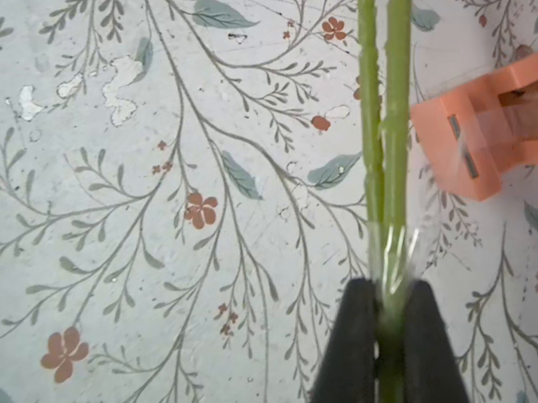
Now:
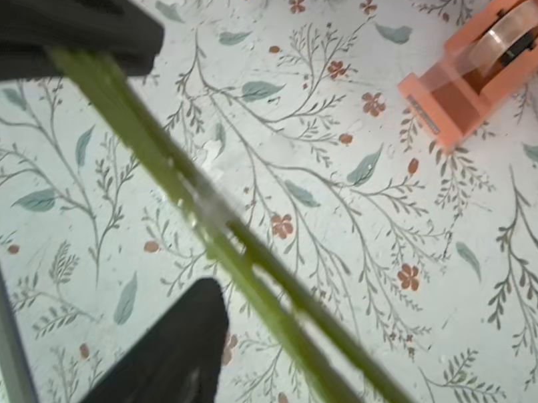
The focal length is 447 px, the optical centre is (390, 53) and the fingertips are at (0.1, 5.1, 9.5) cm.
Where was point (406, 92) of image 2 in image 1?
[451, 109]
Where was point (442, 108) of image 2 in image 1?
[487, 145]
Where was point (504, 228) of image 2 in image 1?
[479, 294]
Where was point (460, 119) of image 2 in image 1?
[499, 161]
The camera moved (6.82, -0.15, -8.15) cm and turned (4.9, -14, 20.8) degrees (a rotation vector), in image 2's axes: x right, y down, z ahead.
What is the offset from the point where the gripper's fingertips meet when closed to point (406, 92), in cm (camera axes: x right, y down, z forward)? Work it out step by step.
Match in image 1: (451, 109)
Lens distortion: small
Without the rotation = (451, 109) rotated by (-4.9, 14, -20.8) degrees = (593, 105)
Disparity in x = 593 - 406 = 187 px
Pixels from centre = 593 - 390 = 203 px
Depth = (focal length * move right - pixels from centre * move ahead) / disparity = (447 * 6.82 - 203 * (-8.15)) / 187 = (3048.54 - (-1654.45)) / 187 = 4702.99 / 187 = 25.1 cm
Right of the camera: about 0.9 cm
Down from the camera: about 2.0 cm
From the fingertips = (right, down, depth) - fingertips = (0.9, 2.0, 25.1) - (0.1, 5.1, 9.5) = (0.8, -3.1, 15.6) cm
Between the fingers? no
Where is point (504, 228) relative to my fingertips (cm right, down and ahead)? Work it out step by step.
Match in image 1: (479, 294)
Lens distortion: small
Without the rotation = (479, 294) rotated by (-4.9, 14, -20.8) degrees = (712, 298)
Disparity in x = 712 - 504 = 208 px
Pixels from centre = 712 - 390 = 322 px
Depth = (focal length * move right - pixels from centre * move ahead) / disparity = (447 * 6.82 - 322 * (-8.15)) / 208 = (3048.54 - (-2624.3)) / 208 = 5672.84 / 208 = 27.3 cm
Right of the camera: about 7.0 cm
Down from the camera: about 10.0 cm
From the fingertips = (right, down, depth) - fingertips = (7.0, 10.0, 27.3) - (0.1, 5.1, 9.5) = (6.9, 4.9, 17.8) cm
Between the fingers? no
